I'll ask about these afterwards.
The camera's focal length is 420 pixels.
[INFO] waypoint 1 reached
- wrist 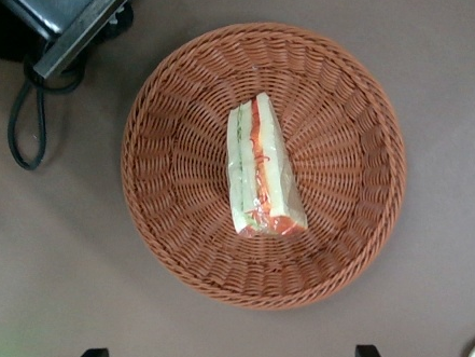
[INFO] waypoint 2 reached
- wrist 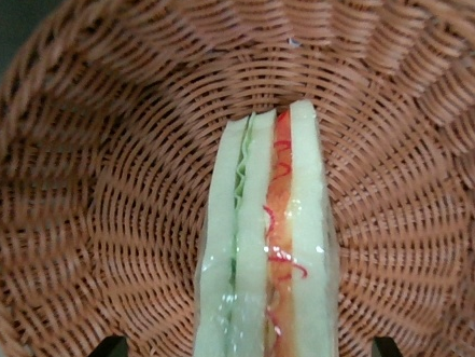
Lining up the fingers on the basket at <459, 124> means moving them 0.10 meters right and 0.09 meters up.
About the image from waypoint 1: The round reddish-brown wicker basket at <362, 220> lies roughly 0.30 meters from the fingertips.
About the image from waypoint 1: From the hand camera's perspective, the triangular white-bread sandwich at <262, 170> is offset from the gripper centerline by 0.06 meters up.
